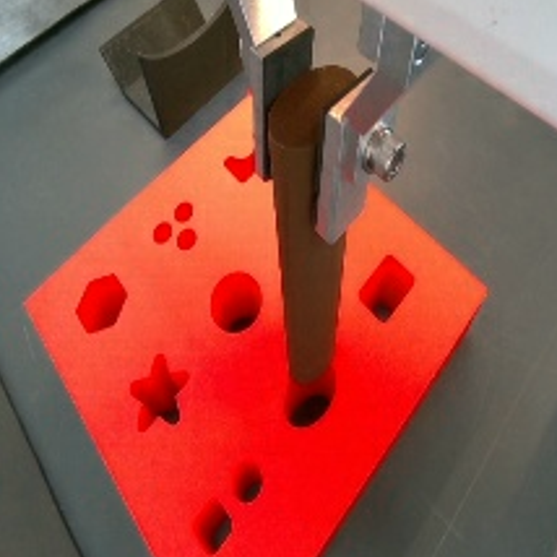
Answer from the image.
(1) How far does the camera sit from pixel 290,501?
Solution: Seen from the camera, pixel 290,501 lies at a depth of 224 millimeters.
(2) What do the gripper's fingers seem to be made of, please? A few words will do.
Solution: Silvery metal
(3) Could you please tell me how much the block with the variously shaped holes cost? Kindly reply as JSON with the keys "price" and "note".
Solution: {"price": null, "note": "The price can't be told from the photo."}
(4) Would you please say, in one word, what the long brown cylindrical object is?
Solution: Peg
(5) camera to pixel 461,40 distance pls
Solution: From the viewpoint of this photo, pixel 461,40 is 66 millimeters away.
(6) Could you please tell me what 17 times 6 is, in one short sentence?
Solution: 17 times 6 is 102.
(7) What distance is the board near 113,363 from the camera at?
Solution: The photo places the board near 113,363 at a depth of 264 millimeters.
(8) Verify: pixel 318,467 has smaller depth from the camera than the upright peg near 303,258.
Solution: No.
